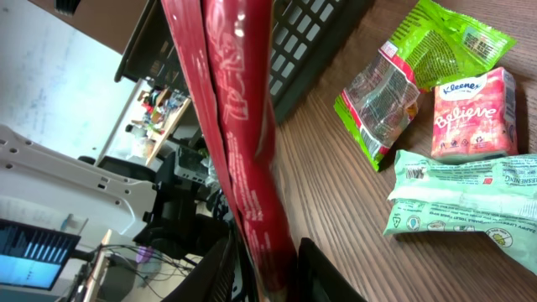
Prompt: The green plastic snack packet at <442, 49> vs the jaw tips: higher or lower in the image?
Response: Higher

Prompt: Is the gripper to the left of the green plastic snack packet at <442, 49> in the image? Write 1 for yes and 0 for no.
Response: 1

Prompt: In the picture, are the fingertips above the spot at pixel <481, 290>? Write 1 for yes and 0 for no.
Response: 1

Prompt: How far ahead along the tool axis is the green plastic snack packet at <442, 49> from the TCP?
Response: Approximately 18.8 cm

